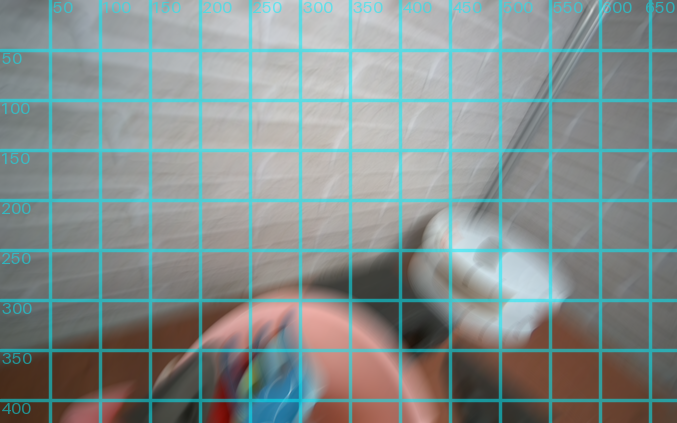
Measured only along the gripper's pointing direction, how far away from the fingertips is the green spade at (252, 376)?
around 9.1 cm
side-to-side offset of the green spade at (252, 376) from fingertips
8.6 cm left
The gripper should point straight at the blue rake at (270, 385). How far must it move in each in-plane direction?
6.4 cm left / 16.6 cm down
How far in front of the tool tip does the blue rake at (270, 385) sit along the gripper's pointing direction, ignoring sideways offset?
around 8.3 cm
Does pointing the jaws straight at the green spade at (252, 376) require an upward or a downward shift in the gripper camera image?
down
